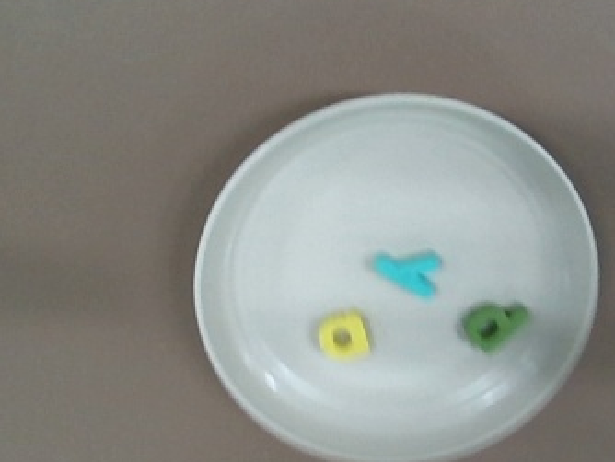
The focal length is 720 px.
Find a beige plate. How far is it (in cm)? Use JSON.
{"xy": [361, 166], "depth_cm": 34.3}
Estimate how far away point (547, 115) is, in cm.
34.7
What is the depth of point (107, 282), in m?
0.363
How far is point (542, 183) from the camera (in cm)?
34.3
